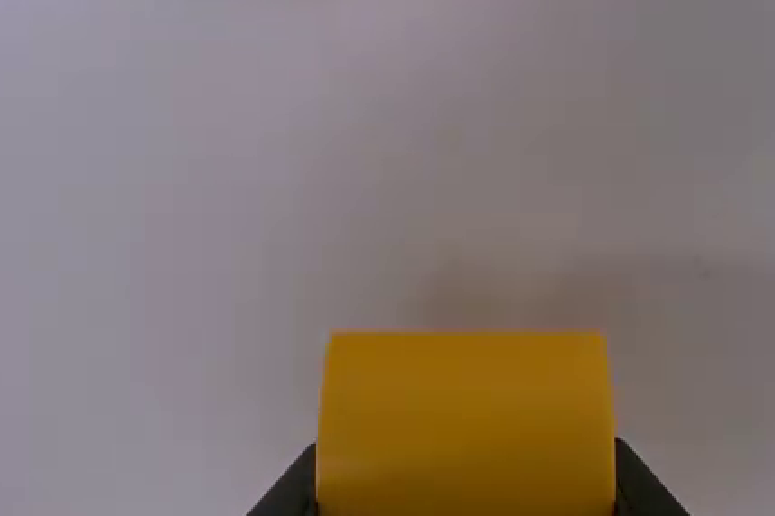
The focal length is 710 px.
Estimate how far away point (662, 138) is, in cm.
9.5
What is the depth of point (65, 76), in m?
0.10
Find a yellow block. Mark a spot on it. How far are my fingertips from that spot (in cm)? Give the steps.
Where the fingertips would meet: at (469, 480), depth ≈ 9.5 cm
Yellow block: at (468, 442), depth ≈ 7.4 cm
Forward = object depth − fingertip depth = 7.4 − 9.5 = -2.1 cm
Right of the fingertips ≈ 0.0 cm
Down from the fingertips ≈ -1.2 cm
Distance = √(forward² + right² + down²) = √((-2.1)² + 0.0² + (-1.2)²) = 2.4 cm
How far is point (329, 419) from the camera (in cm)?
7.5
